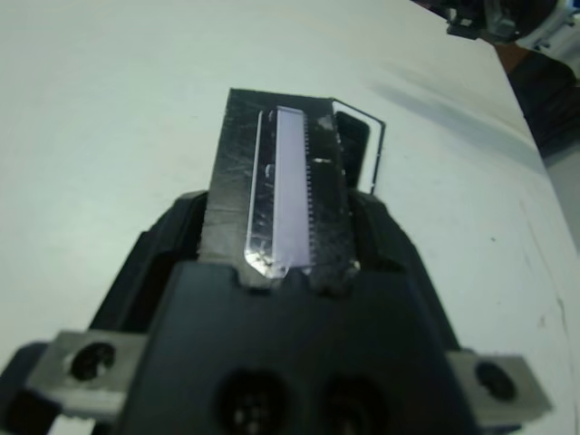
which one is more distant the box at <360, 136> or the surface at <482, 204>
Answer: surface at <482, 204>
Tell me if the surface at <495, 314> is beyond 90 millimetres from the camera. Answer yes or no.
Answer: Yes.
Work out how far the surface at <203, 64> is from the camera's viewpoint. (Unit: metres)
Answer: 0.244
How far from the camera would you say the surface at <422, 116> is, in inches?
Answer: 13.0
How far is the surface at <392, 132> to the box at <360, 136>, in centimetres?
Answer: 10.7
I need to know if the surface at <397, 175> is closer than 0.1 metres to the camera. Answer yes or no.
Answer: No.
